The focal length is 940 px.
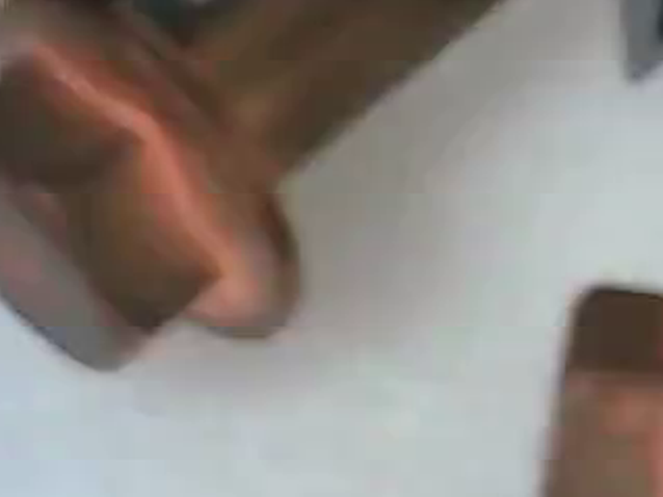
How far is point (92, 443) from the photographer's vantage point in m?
0.15

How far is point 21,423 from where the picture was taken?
0.14 metres

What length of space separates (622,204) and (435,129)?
0.03m

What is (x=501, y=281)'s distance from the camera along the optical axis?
143 millimetres

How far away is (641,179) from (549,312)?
0.02 meters

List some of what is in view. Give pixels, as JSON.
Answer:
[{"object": "copper bolt", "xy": [177, 134]}]

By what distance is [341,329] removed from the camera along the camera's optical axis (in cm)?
14.3

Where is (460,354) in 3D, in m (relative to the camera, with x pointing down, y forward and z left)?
(0.016, 0.148, -0.020)

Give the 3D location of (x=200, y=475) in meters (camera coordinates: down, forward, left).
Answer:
(0.037, 0.152, 0.021)

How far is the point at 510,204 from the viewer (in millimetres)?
138

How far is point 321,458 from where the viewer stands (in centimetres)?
15.4

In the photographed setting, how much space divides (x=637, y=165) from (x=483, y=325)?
32 mm

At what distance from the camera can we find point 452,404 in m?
0.15

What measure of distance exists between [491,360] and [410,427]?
1.7 centimetres

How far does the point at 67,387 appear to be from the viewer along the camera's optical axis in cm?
14.1
